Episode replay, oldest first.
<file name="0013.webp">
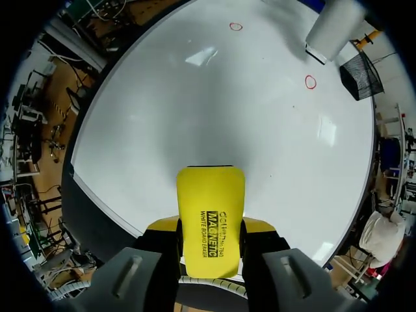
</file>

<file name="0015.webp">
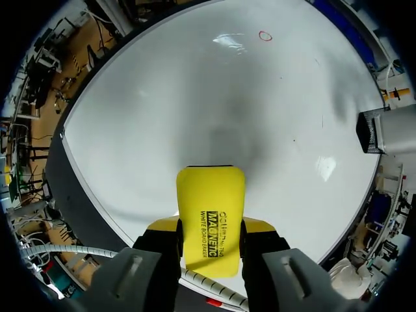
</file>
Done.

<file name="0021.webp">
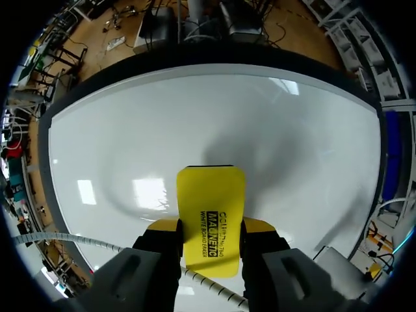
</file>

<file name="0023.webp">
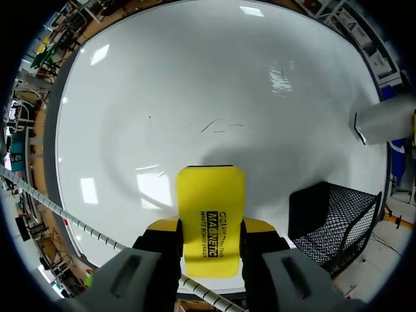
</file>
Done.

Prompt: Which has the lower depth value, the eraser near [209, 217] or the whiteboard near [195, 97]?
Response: the eraser

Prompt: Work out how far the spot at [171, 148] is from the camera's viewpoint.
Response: 146 mm

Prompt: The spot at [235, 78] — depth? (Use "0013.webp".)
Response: 158 mm

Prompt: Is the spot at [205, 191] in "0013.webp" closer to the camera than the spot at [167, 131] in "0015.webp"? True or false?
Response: true

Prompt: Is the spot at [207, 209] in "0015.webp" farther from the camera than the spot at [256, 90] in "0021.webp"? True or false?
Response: false

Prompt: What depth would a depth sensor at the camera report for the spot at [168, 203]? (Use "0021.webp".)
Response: 158 mm

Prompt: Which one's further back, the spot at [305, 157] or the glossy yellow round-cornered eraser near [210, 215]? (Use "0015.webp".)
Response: the spot at [305, 157]

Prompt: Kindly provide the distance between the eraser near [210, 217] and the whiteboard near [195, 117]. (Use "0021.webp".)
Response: 107 mm

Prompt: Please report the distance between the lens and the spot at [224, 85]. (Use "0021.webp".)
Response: 142 mm

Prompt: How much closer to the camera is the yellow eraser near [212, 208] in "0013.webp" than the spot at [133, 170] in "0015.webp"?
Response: 58 mm

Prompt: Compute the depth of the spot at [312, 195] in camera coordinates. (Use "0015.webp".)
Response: 158 mm

